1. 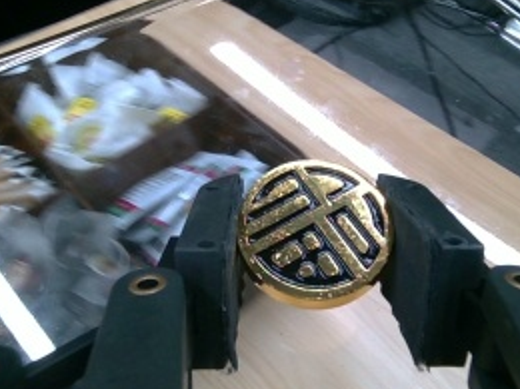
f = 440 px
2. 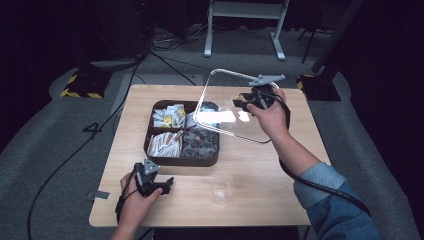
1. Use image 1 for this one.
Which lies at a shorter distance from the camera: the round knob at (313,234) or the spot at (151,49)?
the round knob at (313,234)
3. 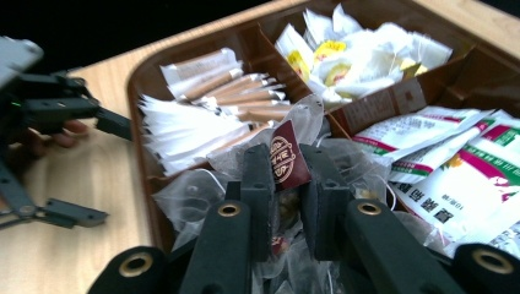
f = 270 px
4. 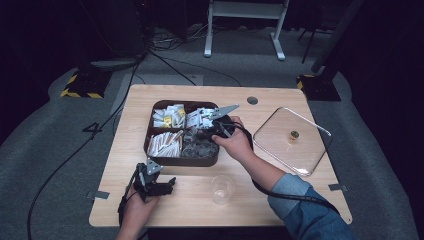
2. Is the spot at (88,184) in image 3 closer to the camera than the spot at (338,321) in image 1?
yes
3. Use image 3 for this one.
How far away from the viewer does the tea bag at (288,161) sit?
9.5 cm
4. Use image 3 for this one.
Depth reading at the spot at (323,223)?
7.8 cm
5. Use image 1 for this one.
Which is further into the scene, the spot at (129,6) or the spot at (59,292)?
the spot at (129,6)
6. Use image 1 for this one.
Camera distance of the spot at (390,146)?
38.3 cm
